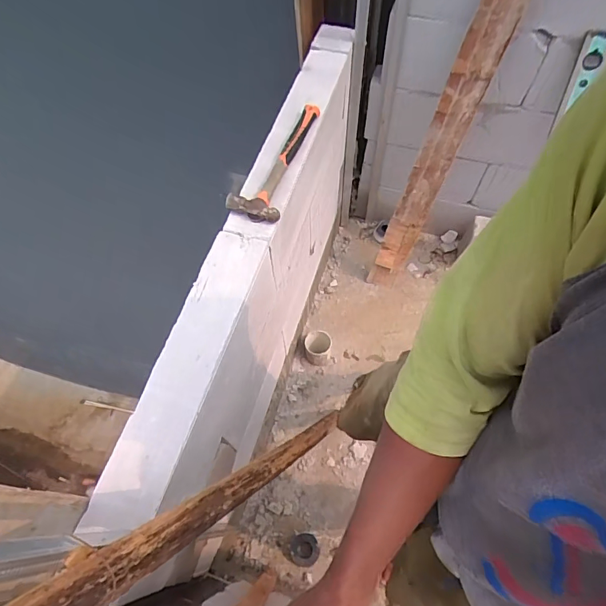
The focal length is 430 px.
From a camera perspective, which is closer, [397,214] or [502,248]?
[502,248]

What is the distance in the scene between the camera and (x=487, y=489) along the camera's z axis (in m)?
0.37

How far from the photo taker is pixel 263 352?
1056mm

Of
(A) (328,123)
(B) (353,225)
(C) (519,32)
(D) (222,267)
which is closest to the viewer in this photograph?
(D) (222,267)

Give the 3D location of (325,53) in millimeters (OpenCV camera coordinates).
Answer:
(59, -650, 1121)

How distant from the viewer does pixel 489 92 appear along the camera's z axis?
1.16 m

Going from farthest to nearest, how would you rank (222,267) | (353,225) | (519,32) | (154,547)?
(353,225)
(519,32)
(222,267)
(154,547)

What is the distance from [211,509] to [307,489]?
2.921 feet

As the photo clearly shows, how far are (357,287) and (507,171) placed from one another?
2.248ft

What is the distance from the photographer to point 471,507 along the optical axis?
0.40 m

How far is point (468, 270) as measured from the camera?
352 millimetres

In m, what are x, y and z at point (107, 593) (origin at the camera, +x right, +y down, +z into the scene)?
(-0.169, 0.251, 0.371)

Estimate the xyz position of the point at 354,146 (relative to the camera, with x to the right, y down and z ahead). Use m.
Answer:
(0.183, -0.561, 1.539)

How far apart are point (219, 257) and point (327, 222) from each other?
2.738 feet

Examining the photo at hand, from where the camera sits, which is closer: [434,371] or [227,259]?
[434,371]

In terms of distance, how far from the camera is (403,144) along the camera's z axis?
151.0 cm

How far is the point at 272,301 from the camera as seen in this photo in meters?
0.99

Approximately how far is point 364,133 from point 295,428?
1070mm

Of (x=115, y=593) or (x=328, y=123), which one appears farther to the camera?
(x=328, y=123)

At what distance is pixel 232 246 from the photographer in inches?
32.82

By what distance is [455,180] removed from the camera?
1539 millimetres

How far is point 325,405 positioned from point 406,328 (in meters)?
0.44

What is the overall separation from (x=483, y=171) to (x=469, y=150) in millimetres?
141
